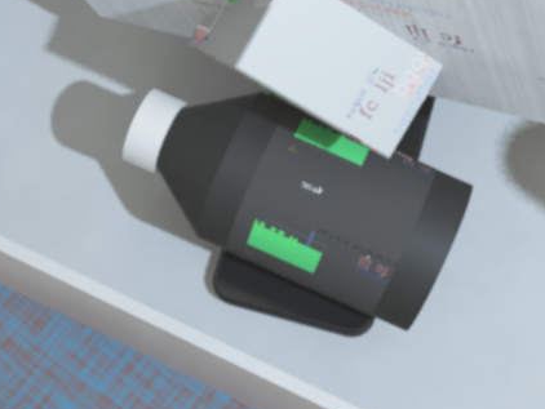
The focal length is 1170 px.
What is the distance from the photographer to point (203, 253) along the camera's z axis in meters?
0.490

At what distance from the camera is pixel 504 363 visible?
1.530ft

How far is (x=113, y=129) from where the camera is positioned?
51.0cm

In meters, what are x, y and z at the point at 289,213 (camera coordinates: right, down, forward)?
(0.006, 0.003, 0.419)

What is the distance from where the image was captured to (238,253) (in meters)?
0.441

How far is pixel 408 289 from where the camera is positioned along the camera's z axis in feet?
1.376

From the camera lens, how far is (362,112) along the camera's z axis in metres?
0.382

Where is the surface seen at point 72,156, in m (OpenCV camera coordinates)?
(-0.086, -0.021, 0.507)

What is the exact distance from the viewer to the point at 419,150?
0.488m

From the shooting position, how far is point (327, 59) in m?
0.375

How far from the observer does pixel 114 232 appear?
1.626 ft
